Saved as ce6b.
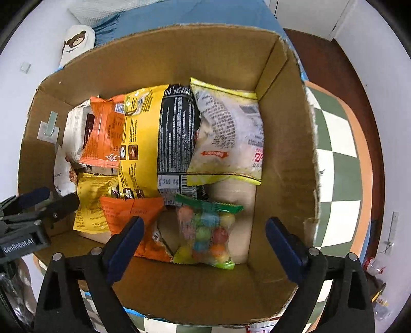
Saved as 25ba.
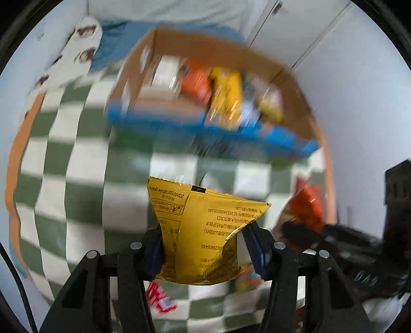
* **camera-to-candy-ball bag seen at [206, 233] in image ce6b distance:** 15.5cm.
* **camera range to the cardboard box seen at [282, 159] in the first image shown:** 12.7cm.
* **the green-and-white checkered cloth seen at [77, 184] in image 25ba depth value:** 20.8cm.
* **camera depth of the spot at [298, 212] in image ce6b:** 10.1cm.
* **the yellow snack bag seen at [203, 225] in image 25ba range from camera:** 8.4cm.
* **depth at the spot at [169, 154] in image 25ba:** 27.6cm.
